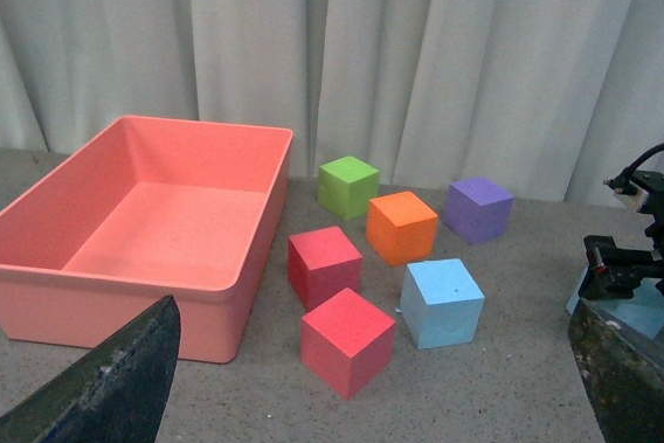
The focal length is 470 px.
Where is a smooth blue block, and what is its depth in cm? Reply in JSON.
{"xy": [441, 297], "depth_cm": 43.0}
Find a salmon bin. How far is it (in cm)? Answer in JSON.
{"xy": [163, 207], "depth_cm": 63.8}
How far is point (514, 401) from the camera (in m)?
0.41
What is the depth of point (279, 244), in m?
0.59
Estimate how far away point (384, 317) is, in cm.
40.8
